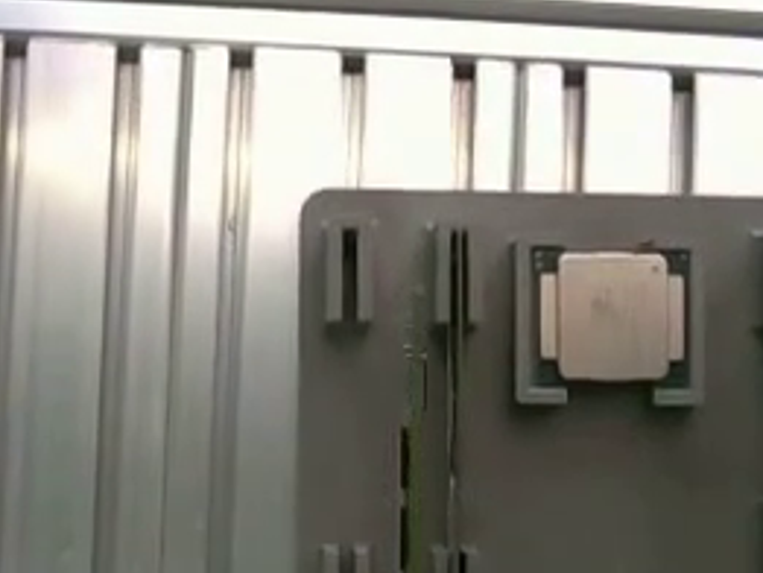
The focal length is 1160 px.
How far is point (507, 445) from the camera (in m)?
0.40
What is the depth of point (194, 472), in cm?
40.2
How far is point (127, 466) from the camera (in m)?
0.40
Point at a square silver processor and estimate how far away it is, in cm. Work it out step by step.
Location: (612, 308)
Opposite edges: (539, 317), (685, 317)
Size in the image = 685 − 539 = 146 px
Physical size ≈ 5.0 cm
Depth = focal length × physical size / size in the image = 1160 × 5.0 / 146 = 39.7 cm
